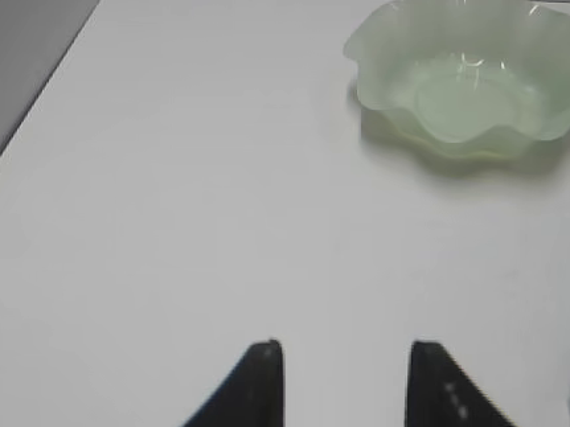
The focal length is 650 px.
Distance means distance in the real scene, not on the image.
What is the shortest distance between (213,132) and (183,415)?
250mm

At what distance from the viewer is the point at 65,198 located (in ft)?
1.645

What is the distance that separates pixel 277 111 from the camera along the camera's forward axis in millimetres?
566

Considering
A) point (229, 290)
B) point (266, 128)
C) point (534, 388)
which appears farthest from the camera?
point (266, 128)

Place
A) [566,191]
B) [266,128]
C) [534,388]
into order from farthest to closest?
[266,128]
[566,191]
[534,388]

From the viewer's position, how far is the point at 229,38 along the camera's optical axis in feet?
2.120

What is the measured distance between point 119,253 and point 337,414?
192mm

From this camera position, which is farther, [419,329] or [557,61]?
[557,61]

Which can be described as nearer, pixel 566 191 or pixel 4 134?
pixel 566 191

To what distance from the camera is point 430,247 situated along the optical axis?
0.455 metres

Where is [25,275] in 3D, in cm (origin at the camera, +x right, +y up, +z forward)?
(-17.3, -4.2, 45.3)

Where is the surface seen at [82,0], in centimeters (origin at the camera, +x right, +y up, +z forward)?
(-20.0, 21.1, 66.6)

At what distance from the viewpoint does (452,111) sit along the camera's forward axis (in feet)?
1.835

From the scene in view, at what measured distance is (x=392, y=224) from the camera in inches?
18.59

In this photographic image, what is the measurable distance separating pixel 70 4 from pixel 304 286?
0.392 m

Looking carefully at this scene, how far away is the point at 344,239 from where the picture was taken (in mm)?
463

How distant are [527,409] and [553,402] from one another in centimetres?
1.7

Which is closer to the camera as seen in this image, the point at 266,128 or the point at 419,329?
the point at 419,329

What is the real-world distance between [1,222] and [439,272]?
0.314 meters

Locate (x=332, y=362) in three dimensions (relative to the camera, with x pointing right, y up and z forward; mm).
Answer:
(29, -91, 397)

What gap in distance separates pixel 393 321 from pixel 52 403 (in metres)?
0.209

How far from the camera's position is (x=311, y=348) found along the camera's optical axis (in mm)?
404

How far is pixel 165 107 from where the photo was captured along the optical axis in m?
0.574
